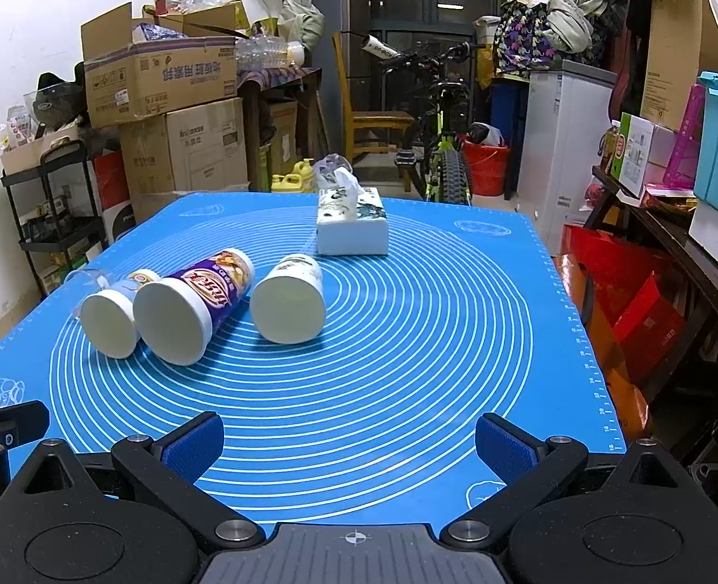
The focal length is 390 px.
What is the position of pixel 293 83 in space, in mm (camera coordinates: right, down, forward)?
(-289, -946, 1594)

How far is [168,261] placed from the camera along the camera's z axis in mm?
510

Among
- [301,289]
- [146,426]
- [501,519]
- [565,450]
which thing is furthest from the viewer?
[301,289]

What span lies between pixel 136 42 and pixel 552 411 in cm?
121.0

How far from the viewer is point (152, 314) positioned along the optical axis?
31.1 centimetres

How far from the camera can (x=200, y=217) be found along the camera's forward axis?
65.2 cm

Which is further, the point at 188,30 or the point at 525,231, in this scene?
the point at 188,30

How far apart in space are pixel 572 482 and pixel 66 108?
1.456m

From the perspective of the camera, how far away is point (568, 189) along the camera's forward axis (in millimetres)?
1360

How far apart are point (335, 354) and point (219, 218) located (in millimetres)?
407

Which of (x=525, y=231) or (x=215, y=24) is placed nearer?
(x=525, y=231)

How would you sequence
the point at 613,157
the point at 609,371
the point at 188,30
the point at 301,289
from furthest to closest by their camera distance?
the point at 188,30, the point at 613,157, the point at 609,371, the point at 301,289

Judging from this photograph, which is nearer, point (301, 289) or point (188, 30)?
point (301, 289)

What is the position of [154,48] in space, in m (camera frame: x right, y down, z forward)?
(-0.566, -0.699, 0.848)

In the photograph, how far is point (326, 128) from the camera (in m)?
2.176

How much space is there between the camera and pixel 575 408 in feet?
0.935

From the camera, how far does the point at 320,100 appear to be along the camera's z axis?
86.02 inches

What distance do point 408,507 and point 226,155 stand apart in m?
1.327

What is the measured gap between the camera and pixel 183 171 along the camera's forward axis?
1102 mm

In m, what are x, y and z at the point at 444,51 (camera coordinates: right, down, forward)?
(0.352, -1.003, 1.394)

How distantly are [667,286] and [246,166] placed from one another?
1.436 meters

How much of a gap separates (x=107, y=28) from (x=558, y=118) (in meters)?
1.527

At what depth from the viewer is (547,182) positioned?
1419 millimetres
